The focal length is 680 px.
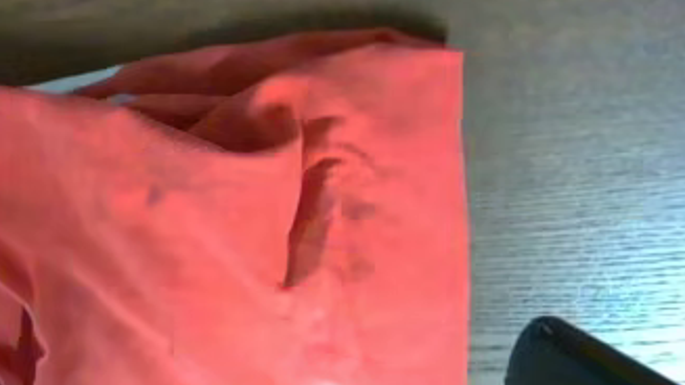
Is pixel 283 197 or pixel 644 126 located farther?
pixel 644 126

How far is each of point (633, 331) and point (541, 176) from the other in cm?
7.1

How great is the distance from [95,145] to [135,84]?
0.042 m

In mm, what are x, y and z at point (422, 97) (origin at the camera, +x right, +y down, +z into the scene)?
(23, -29, 212)

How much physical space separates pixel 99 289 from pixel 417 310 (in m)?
0.108

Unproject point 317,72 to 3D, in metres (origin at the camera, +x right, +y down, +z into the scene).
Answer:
(-0.008, -0.037, 0.209)

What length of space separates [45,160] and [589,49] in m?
0.183

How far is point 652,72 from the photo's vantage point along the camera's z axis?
0.240m

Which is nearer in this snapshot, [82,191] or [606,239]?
[82,191]

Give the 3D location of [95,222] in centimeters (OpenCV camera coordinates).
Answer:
(-8.2, 1.0, 21.5)

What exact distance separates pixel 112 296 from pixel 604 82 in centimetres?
18.0

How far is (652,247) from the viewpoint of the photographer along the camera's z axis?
26.0 centimetres

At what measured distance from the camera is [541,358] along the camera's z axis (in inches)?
3.89

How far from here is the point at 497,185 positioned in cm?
25.6

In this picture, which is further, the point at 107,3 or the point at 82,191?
the point at 107,3

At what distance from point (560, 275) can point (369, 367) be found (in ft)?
0.266

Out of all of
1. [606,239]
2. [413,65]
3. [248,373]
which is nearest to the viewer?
[413,65]

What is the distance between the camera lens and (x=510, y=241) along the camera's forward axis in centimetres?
26.3

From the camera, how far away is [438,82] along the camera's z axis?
0.695 ft

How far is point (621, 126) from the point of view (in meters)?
0.247

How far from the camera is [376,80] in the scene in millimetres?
209

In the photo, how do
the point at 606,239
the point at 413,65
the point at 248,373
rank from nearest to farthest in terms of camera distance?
the point at 413,65, the point at 248,373, the point at 606,239

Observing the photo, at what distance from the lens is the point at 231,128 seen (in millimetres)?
213
